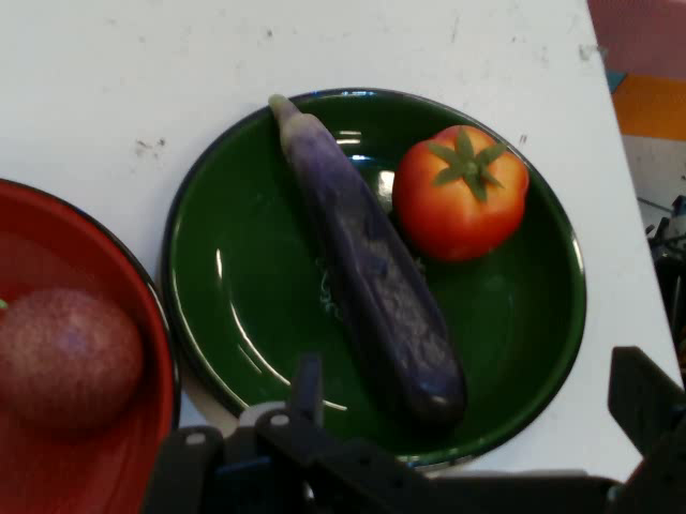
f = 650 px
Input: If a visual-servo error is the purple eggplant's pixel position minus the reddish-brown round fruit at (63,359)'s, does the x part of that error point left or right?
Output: right
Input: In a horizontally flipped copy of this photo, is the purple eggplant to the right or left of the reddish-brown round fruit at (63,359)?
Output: left
